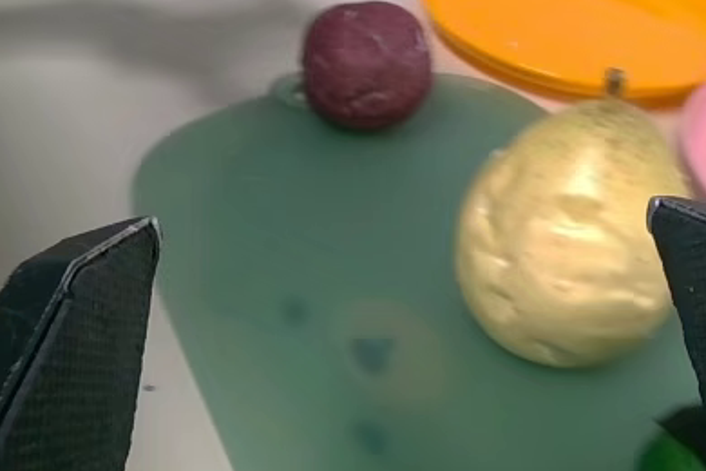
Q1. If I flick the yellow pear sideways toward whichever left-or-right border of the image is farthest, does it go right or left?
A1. Left.

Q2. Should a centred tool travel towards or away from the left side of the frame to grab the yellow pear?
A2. Away from.

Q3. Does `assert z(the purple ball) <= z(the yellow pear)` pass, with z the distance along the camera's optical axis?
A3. No.

